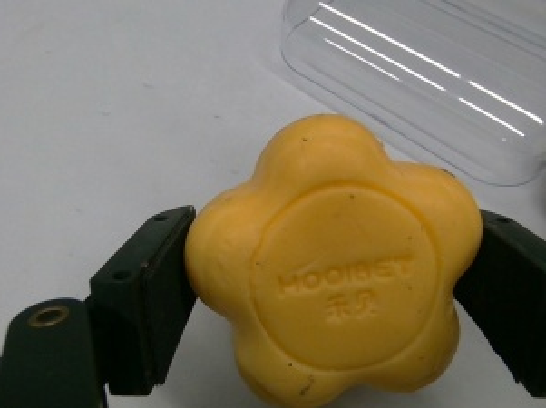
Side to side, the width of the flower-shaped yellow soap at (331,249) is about 5.5 cm.
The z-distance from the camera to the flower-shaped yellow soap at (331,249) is 7.1 cm.
